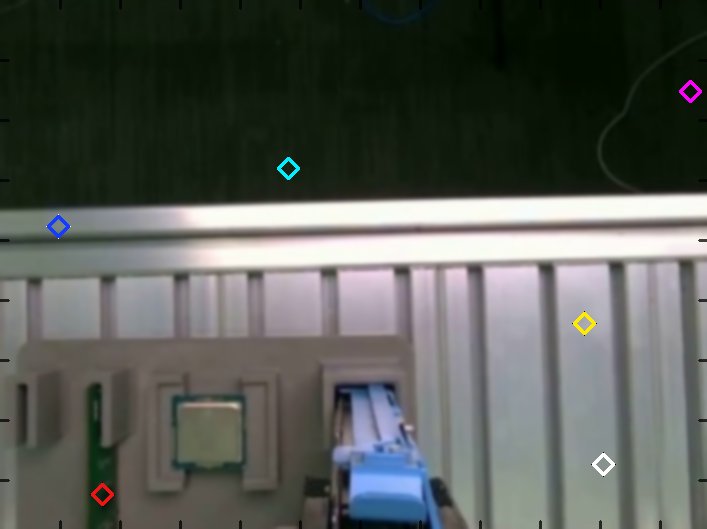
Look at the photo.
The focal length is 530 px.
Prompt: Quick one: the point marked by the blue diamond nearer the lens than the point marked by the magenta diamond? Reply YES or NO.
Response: YES.

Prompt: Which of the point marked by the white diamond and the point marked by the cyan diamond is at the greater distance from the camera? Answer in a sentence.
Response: Between the point marked by the white diamond and the point marked by the cyan diamond, the one lying at greater depth is the point marked by the cyan diamond.

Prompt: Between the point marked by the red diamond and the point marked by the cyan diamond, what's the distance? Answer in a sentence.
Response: The direct distance between the point marked by the red diamond and the point marked by the cyan diamond works out to 35.6 inches.

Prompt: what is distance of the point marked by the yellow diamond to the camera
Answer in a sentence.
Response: The point marked by the yellow diamond appears at a camera distance of 11.5 inches.

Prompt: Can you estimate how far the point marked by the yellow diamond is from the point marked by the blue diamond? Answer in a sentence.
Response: The point marked by the yellow diamond lies at a distance from the point marked by the blue diamond of about 11.4 inches.

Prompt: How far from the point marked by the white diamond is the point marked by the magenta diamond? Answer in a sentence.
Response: In the real scene, the point marked by the magenta diamond and the point marked by the white diamond are separated by 45.9 inches, point to point.

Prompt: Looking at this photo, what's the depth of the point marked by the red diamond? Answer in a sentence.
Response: In camera coordinates, the point marked by the red diamond has a depth of 9.9 inches.

